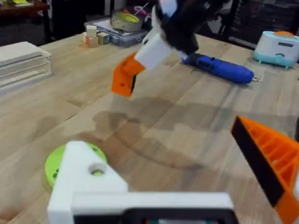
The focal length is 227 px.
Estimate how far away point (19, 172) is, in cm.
32.9
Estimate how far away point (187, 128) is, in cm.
45.0
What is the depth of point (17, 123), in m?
0.411
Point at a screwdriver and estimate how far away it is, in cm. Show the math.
Position in the image: (220, 67)
Edges: (187, 57), (252, 79)
Size in the image = sqrt((252 - 187)**2 + (79 - 57)**2) = 69 px
Real size ~ 18.8 cm
Depth = focal length * real size / size in the image = 227 * 18.8 / 69 = 61.8 cm
